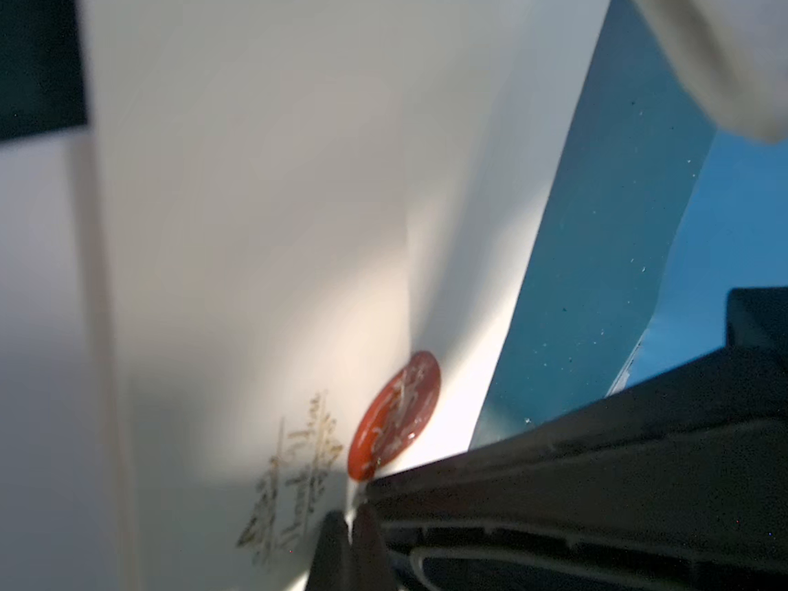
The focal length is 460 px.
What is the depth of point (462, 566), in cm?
9.5
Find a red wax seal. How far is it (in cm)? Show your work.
Location: (397, 414)
Opposite edges: (349, 475), (438, 365)
Size in the image = √((438 − 349)² + (475 − 365)²) = 141 px
True size ≈ 2.9 cm
Distance from the camera = focal length × true size / size in the image = 460 × 2.9 / 141 = 9.5 cm
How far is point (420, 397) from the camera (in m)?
0.103
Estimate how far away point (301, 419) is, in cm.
7.1
